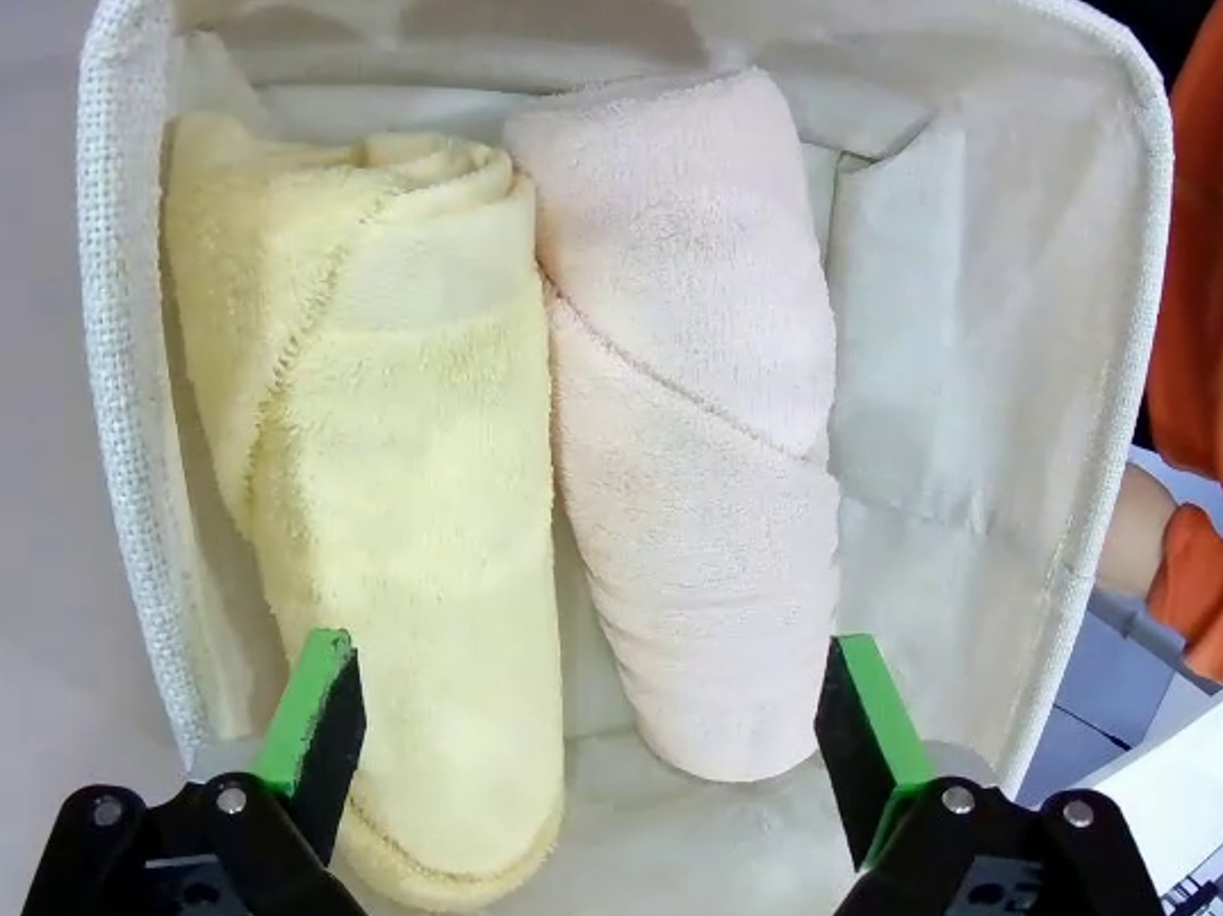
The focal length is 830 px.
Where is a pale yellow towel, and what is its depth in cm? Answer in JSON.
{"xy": [360, 285], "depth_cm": 14.3}
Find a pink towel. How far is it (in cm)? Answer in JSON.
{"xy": [679, 242], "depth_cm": 17.7}
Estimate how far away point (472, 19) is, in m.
0.178
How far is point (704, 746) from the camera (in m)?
0.248
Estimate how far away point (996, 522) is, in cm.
23.0
